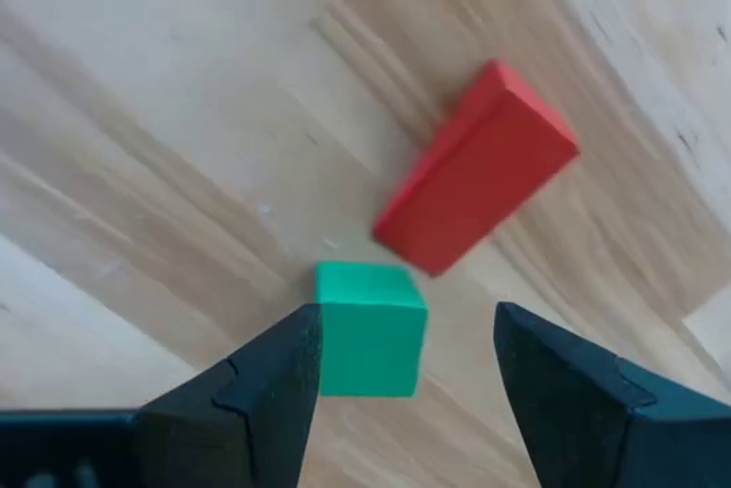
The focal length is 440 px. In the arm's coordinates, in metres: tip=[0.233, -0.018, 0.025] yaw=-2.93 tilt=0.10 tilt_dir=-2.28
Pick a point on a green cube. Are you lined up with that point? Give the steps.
Green cube: at (367, 330)
Going straight down, the gripper lands at: (408, 302)
Offset right in the image ≈ -0.011 m
Offset up in the image ≈ -0.008 m
Image right, in the arm's axes = (cos(yaw), sin(yaw)) = (cos(-2.93), sin(-2.93)) = (-0.978, -0.210)
Image up, in the arm's axes = (-sin(yaw), cos(yaw)) = (0.210, -0.978)
Move = offset right * image right + offset up * image up = -0.011 * (-0.978, -0.210) + (-0.008) * (0.210, -0.978) = (0.009, 0.010) m
New position = tip + move = (0.233, -0.018) + (0.009, 0.010) = (0.242, -0.008) m
Distance to move = sqrt(0.009^2 + 0.010^2) = 0.013 m
Lined up (within 0.02 m)? 0.013 < 0.02, so yes
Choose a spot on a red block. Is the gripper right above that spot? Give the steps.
Red block: at (477, 167)
Going straight down, the gripper lands at: (408, 302)
Offset right in the image ≈ 0.022 m
Offset up in the image ≈ 0.034 m
Image right, in the arm's axes = (cos(yaw), sin(yaw)) = (cos(-2.93), sin(-2.93)) = (-0.978, -0.210)
Image up, in the arm's axes = (-sin(yaw), cos(yaw)) = (0.210, -0.978)
Move = offset right * image right + offset up * image up = 0.022 * (-0.978, -0.210) + 0.034 * (0.210, -0.978) = (-0.014, -0.038) m
New position = tip + move = (0.233, -0.018) + (-0.014, -0.038) = (0.219, -0.056) m
Distance to move = sqrt((-0.014)^2 + (-0.038)^2) = 0.040 m
Lined up (within 0.02 m)? 0.040 >= 0.02, so no
